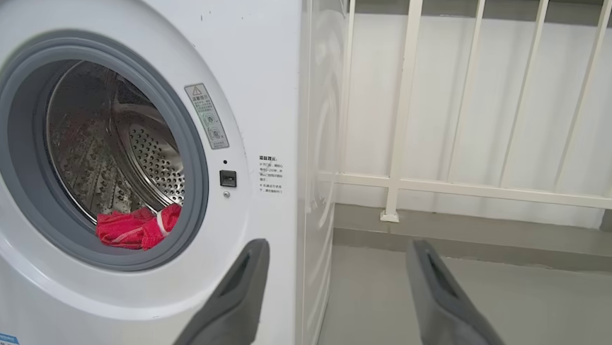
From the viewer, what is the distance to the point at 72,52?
0.440 m

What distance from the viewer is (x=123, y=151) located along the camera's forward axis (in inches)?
33.40

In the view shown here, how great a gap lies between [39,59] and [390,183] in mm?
1023

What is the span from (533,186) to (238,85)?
1213mm

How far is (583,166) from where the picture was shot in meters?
1.143

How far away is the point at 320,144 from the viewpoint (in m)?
0.538

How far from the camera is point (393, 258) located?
1.114m

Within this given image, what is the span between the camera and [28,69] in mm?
458

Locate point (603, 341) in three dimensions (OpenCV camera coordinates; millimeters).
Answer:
(710, 402, 736)

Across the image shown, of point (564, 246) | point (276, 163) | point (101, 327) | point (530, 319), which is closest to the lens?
point (276, 163)

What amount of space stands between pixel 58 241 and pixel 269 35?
45.3 centimetres

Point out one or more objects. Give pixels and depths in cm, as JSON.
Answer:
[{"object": "washing machine", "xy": [271, 59], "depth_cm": 38.1}, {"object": "white railing", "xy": [511, 193], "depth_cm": 115.8}]

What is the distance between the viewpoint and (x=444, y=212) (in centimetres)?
133.0

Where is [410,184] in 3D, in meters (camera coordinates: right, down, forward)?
(0.373, 0.045, 1.214)

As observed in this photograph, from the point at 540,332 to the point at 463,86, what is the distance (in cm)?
78.0

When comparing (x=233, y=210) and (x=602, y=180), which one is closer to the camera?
(x=233, y=210)

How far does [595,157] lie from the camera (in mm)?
1126

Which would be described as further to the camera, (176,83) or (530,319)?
(530,319)
